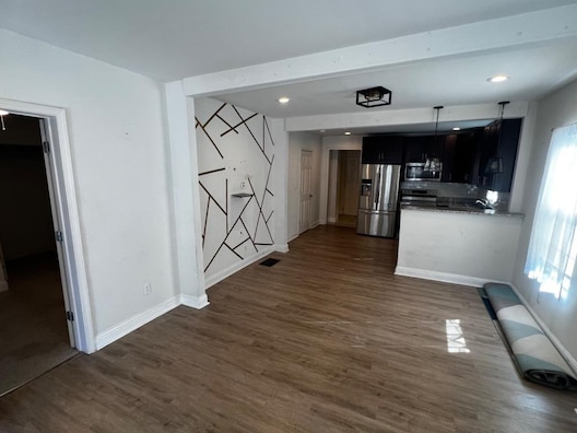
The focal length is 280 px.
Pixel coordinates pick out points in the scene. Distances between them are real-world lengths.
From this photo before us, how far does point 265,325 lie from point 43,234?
16.2 ft

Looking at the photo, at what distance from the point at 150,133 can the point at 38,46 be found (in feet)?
3.35

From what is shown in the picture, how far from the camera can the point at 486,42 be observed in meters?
1.77

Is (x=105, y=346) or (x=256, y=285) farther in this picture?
(x=256, y=285)

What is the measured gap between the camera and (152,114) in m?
2.90

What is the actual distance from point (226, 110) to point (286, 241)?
8.91 ft

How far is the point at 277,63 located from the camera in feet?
7.77

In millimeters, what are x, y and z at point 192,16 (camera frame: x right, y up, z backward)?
(-576, 1191, -1704)

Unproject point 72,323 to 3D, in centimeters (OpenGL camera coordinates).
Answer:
(-195, -97, -247)

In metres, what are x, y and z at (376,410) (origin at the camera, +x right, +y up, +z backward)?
(0.61, -1.35, -1.93)

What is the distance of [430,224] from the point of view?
4.23 metres

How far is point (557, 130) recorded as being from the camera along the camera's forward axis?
292 centimetres

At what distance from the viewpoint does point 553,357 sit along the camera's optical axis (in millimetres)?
2347

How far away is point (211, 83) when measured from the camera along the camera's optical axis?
2.73 meters

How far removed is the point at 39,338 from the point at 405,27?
402 cm

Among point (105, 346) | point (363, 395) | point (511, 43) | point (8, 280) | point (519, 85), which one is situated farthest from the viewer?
point (8, 280)

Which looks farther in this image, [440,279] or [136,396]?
[440,279]

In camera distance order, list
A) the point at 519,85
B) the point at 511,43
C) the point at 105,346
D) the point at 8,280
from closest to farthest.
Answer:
1. the point at 511,43
2. the point at 105,346
3. the point at 519,85
4. the point at 8,280

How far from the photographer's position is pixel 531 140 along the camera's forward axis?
3.74 m

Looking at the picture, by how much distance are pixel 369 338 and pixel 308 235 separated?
4.09 meters

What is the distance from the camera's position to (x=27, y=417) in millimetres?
1811

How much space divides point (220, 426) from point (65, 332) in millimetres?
2023

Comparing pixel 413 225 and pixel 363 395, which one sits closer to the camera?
pixel 363 395
